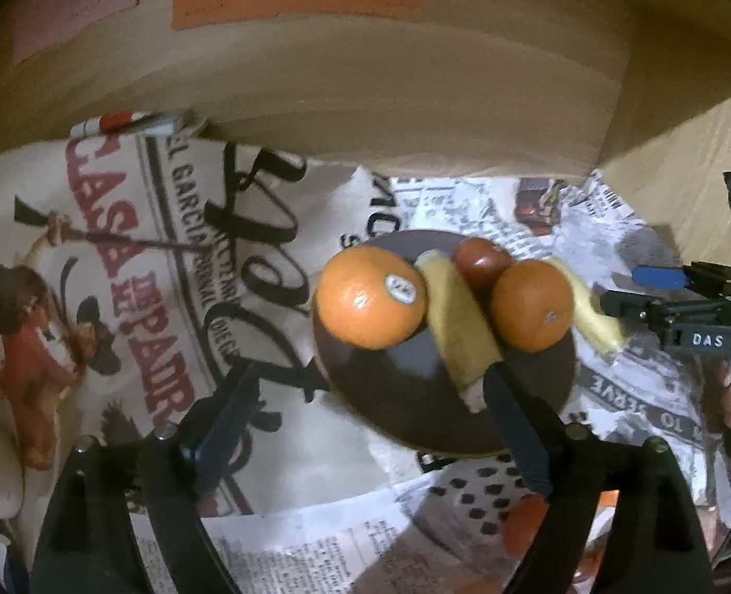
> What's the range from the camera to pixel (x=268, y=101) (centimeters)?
Its depth is about 22.7 cm.
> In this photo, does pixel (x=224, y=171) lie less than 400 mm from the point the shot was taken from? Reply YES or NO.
YES
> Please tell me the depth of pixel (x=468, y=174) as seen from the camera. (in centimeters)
Estimated at 33.7 cm.
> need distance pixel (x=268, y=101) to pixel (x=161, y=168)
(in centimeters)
I'd say 13.2 cm.
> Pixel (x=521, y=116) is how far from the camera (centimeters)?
It's 29.0 cm away.
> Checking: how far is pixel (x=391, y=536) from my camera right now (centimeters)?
That's 13.7 cm.
